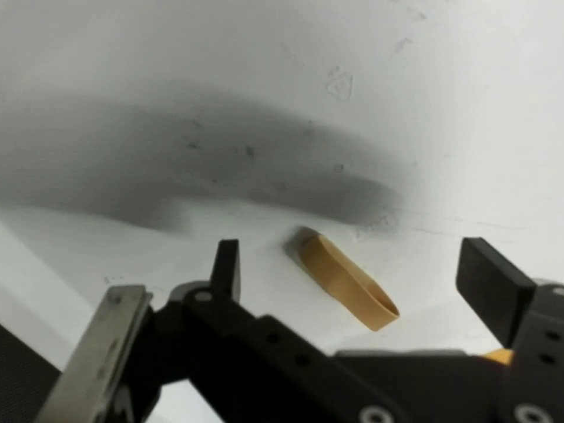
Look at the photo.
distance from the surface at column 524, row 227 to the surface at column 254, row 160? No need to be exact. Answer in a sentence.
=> Going straight from the surface at column 524, row 227 to the surface at column 254, row 160 covers 13 cm.
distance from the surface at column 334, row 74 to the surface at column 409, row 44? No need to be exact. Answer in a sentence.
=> The straight-line distance between the surface at column 334, row 74 and the surface at column 409, row 44 is 3 cm.
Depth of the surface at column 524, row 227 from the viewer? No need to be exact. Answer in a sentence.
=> The distance from the camera to the surface at column 524, row 227 is 20 cm.
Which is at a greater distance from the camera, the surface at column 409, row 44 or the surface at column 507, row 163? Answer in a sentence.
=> As for the surface at column 409, row 44 and the surface at column 507, row 163, the farther away is the surface at column 507, row 163.
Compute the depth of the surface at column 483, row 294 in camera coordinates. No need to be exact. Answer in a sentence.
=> The surface at column 483, row 294 lies at roughly 15 cm from the camera.
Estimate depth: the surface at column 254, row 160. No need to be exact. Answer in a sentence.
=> The surface at column 254, row 160 is at a depth of 18 cm.
